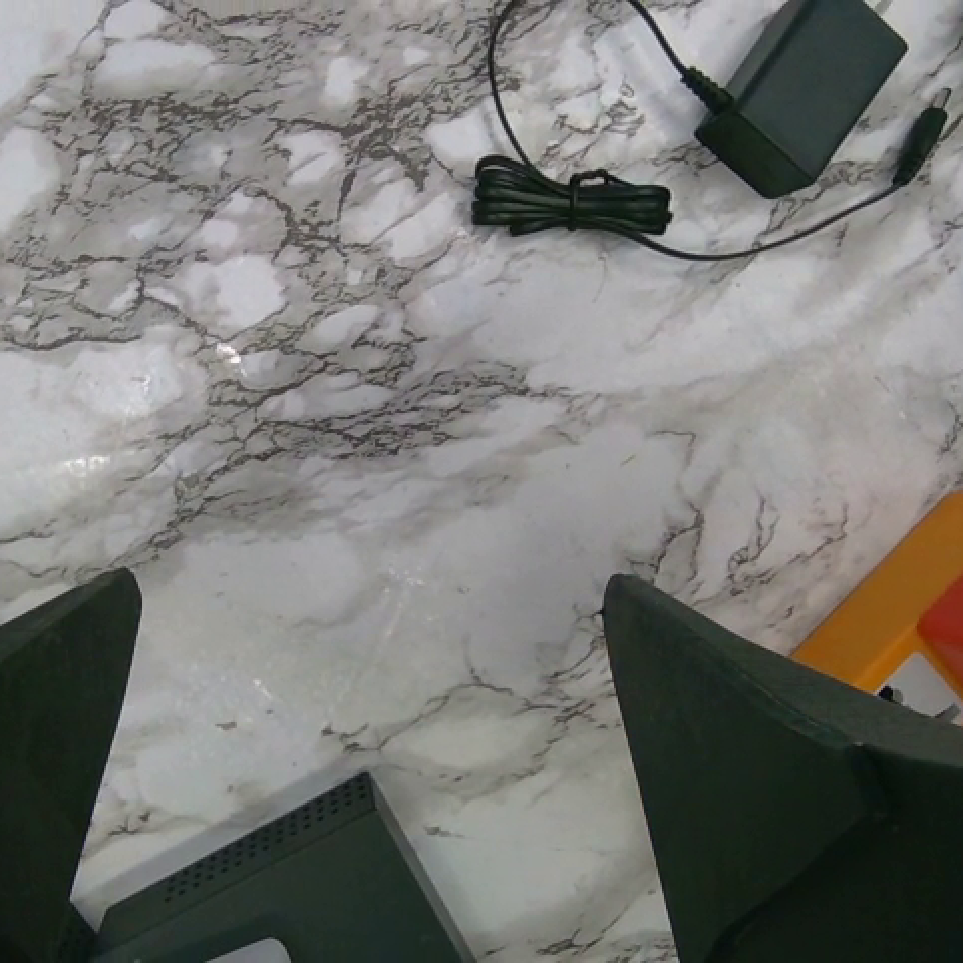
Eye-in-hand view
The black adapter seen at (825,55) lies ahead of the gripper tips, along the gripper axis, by 16cm.
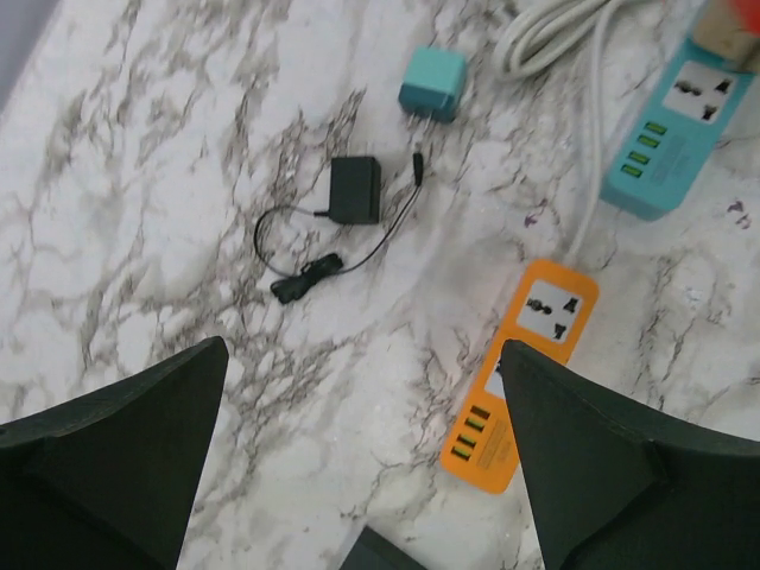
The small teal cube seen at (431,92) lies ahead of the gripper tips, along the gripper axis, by 25cm.
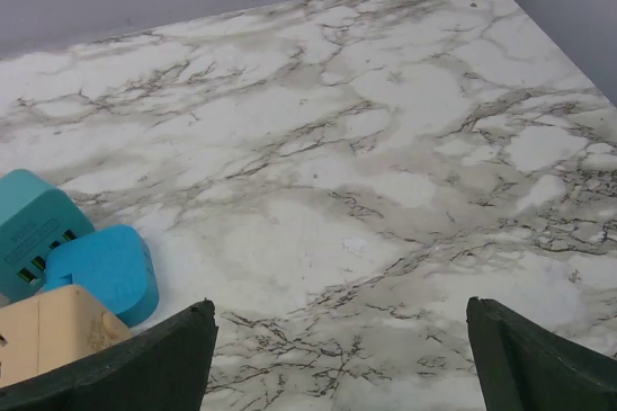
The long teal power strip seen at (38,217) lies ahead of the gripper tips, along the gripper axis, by 9cm.
